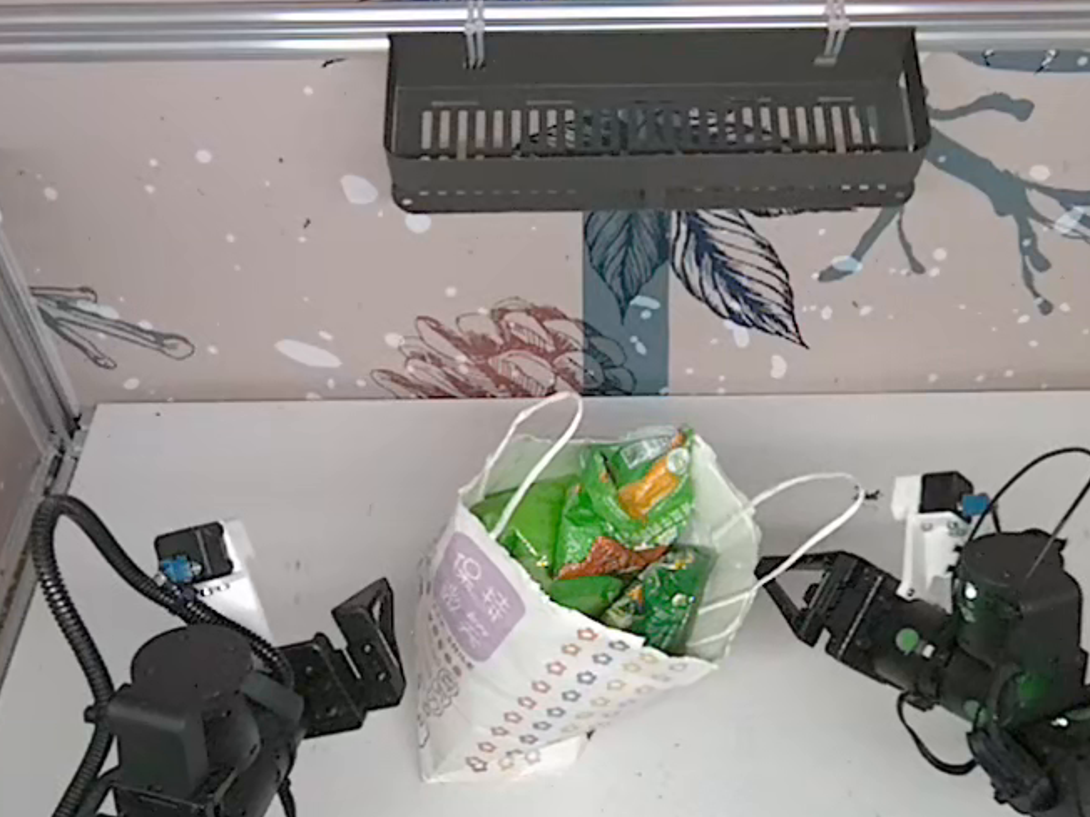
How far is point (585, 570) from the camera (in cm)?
87.6
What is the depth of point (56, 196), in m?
1.08
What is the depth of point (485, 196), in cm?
92.6
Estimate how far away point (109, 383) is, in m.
1.24
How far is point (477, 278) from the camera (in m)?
1.15
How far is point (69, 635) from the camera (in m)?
0.55
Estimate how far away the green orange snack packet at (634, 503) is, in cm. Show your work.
Edges: (634, 433), (634, 573)
Actual size ~ 10.3 cm
Apparent size = 573 - 433 = 140 px
Focal length ~ 1220 px
Distance = focal length * actual size / apparent size = 1220 * 10.3 / 140 = 89.8 cm
